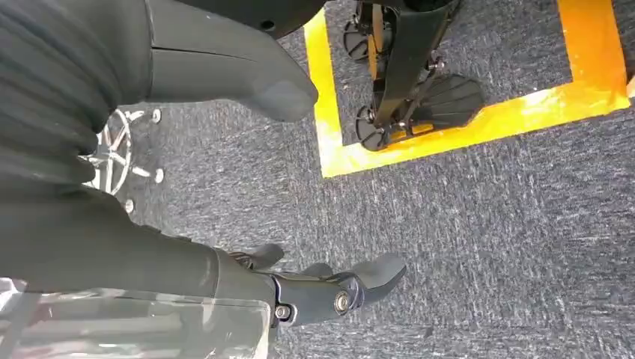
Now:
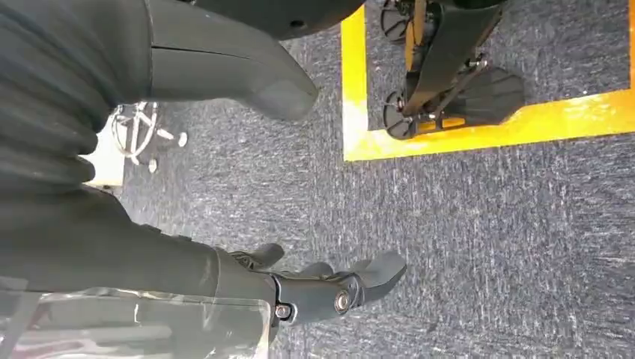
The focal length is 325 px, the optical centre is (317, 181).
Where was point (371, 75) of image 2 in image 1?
[340, 93]
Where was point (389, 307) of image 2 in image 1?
[383, 318]
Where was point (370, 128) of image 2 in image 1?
[344, 143]
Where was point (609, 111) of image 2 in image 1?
[559, 103]
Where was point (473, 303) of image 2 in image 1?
[465, 301]
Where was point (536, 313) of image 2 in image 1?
[525, 302]
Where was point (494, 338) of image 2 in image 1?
[490, 333]
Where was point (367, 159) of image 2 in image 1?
[345, 173]
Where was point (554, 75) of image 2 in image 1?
[506, 77]
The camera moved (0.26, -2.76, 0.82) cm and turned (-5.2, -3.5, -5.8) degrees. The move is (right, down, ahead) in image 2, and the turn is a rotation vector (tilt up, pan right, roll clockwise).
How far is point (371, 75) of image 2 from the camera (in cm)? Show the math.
Same point in image 1: (340, 93)
Lens distortion: small
Without the rotation = (340, 93) rotated by (5.2, 3.5, 5.8) degrees = (372, 64)
Parallax in y = 64 - 75 = -11 px
Pixels from centre = 64 - 181 = -117 px
Depth = (focal length * move down - pixels from centre * move ahead) / parallax = (325 * (-2.76) - (-117) * 0.82) / (-11) = (-897 - (-95.94)) / (-11) = -801.06 / (-11) = 72.8 cm
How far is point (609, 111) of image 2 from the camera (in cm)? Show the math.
Same point in image 1: (559, 103)
Lens distortion: small
Without the rotation = (559, 103) rotated by (5.2, 3.5, 5.8) degrees = (607, 94)
Parallax in y = 94 - 111 = -17 px
Pixels from centre = 94 - 181 = -87 px
Depth = (focal length * move down - pixels from centre * move ahead) / parallax = (325 * (-2.76) - (-87) * 0.82) / (-17) = (-897 - (-71.34)) / (-17) = -825.66 / (-17) = 48.6 cm
